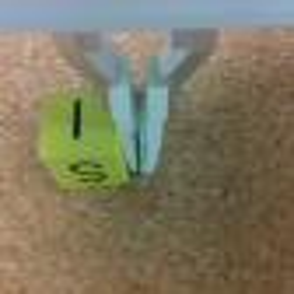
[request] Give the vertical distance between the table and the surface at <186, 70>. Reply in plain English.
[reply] It's 2.2 cm up.
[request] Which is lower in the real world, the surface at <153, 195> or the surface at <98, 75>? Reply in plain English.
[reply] It's the surface at <153, 195>.
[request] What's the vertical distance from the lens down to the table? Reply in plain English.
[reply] The camera is at 17.0 cm.
